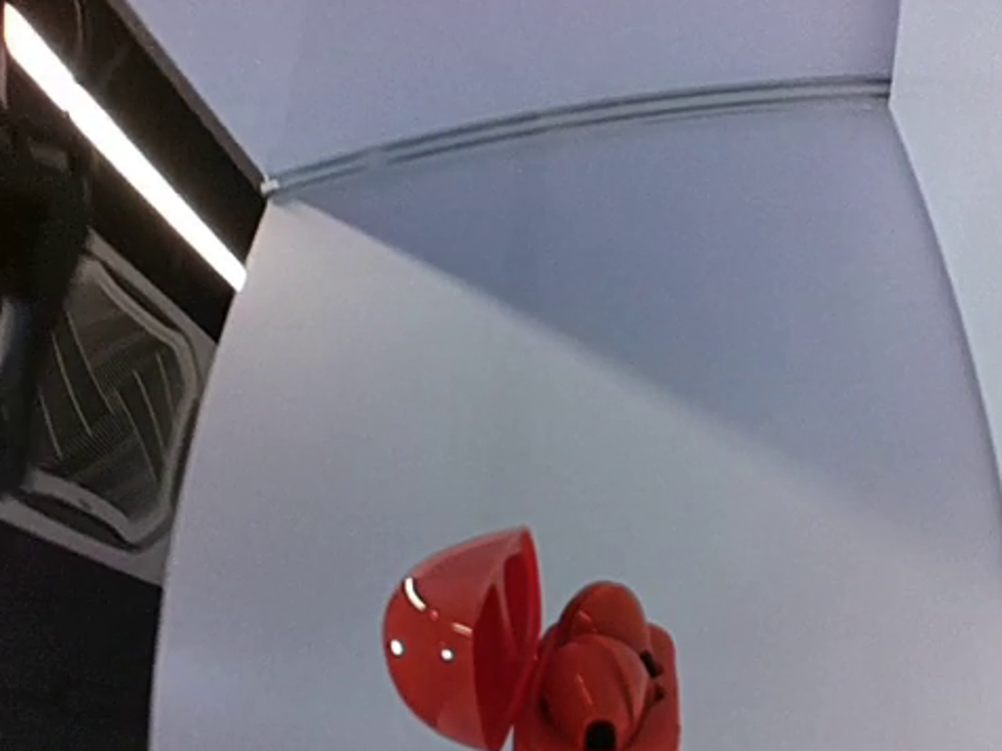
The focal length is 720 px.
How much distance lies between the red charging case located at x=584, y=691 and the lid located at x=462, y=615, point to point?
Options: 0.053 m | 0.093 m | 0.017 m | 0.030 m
0.017 m
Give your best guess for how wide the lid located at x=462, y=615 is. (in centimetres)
2.0 cm
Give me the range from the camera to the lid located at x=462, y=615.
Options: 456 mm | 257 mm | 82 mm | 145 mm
82 mm
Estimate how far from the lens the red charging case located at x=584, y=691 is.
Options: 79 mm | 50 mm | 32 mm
79 mm
